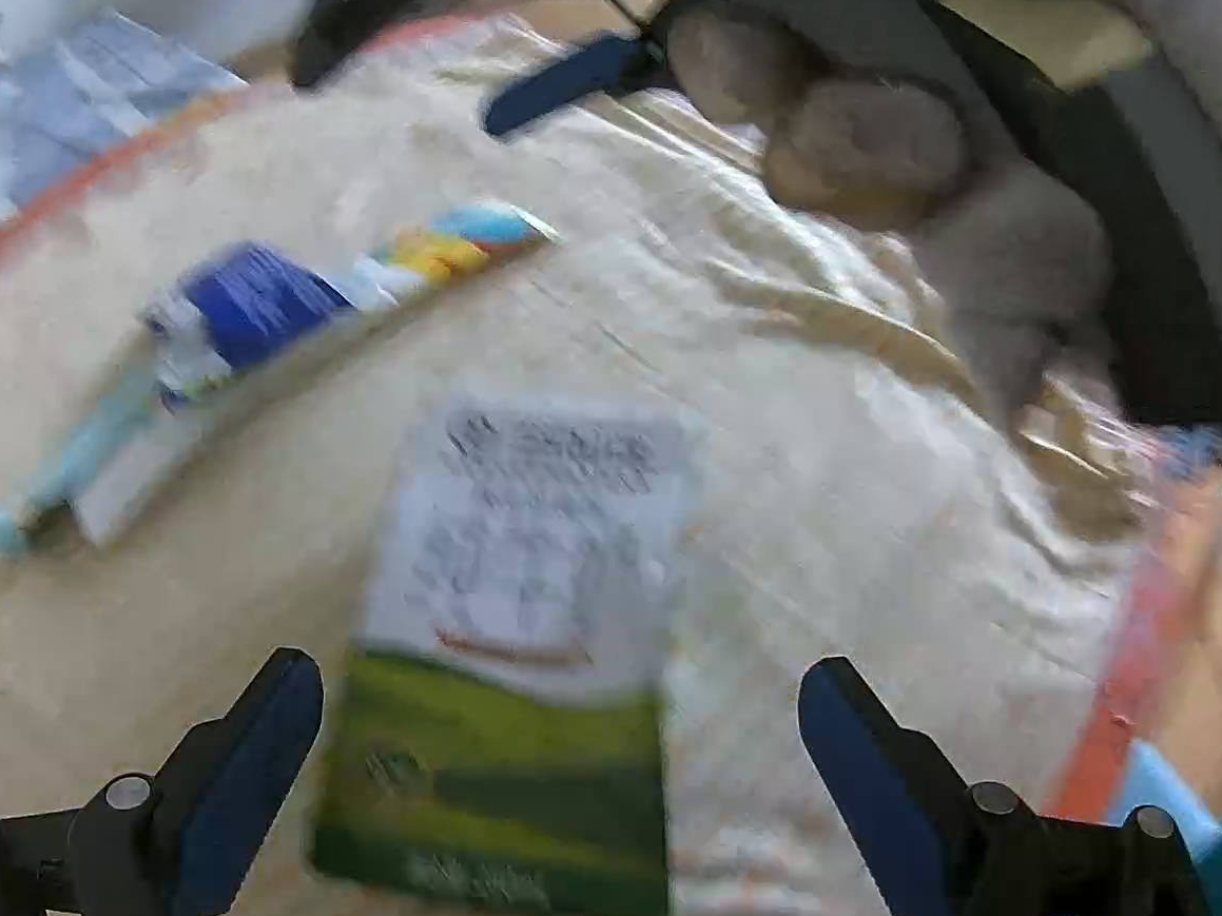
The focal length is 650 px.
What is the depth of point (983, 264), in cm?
7.4
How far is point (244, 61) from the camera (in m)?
1.210
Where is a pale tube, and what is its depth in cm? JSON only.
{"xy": [68, 472], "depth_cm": 16.7}
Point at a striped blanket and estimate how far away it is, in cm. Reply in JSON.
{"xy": [763, 493], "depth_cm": 17.7}
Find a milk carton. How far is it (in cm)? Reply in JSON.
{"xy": [521, 662], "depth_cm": 15.3}
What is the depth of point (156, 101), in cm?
43.9
